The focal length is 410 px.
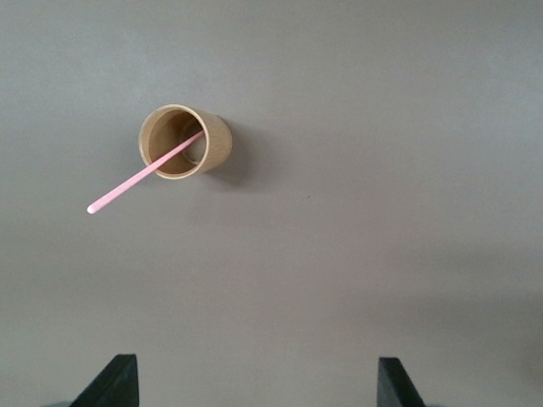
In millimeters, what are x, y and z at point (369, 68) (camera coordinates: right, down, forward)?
(131, -180, 543)

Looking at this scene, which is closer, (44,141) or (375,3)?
(375,3)

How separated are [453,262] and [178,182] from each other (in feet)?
1.35

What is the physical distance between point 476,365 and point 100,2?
29.37 inches

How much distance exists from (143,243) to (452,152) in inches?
18.15

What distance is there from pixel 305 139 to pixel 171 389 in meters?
0.45

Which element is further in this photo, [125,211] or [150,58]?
[125,211]

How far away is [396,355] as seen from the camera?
600mm

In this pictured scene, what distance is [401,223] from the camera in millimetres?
570

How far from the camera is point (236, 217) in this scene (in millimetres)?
594

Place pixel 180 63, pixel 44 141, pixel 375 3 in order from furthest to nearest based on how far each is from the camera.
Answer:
pixel 44 141 > pixel 180 63 > pixel 375 3

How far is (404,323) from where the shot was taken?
0.59m

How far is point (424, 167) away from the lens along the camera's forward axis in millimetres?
555

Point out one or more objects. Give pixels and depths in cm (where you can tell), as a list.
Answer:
- cup (182,142)
- stick (119,190): 42.4 cm

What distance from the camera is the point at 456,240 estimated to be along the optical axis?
565mm

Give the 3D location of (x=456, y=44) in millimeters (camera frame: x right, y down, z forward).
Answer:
(241, -207, 527)

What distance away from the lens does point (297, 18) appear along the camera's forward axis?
544 mm

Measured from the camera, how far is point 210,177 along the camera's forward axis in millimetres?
589
